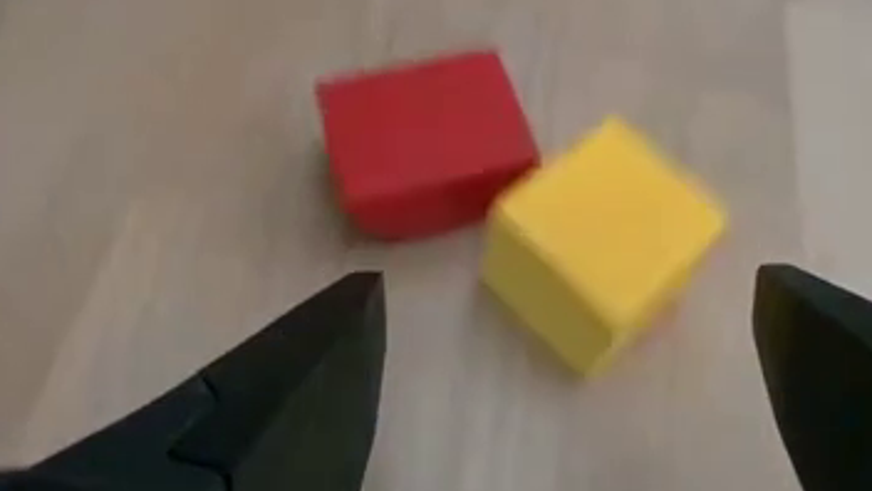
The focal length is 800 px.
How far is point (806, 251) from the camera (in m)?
0.169
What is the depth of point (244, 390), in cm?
7.1
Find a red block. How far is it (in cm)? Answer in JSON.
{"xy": [429, 147], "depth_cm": 15.1}
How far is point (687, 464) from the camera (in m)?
0.144
